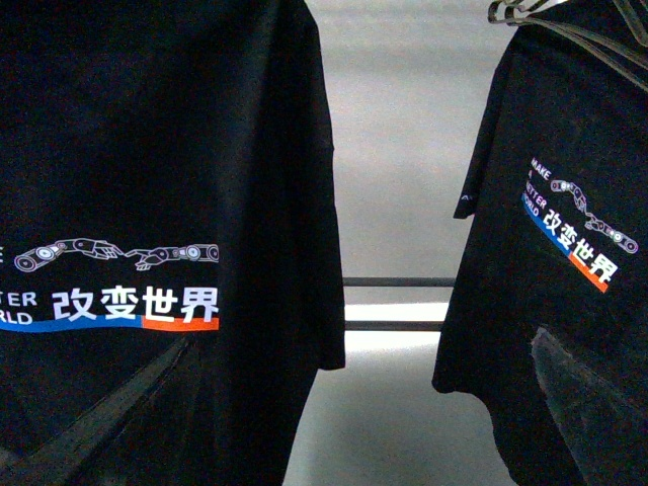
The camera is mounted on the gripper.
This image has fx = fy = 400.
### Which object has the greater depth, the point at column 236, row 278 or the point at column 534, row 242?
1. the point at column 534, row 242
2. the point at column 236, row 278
1

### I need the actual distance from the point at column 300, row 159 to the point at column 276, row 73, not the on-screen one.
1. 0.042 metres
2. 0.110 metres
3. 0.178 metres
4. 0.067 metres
4

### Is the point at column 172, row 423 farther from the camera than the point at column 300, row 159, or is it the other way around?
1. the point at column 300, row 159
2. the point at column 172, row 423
1

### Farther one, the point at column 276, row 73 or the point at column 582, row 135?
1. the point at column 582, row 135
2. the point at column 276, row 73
1

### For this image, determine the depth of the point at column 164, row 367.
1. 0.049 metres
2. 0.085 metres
2

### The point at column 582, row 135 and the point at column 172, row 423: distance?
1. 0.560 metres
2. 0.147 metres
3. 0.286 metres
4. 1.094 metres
1

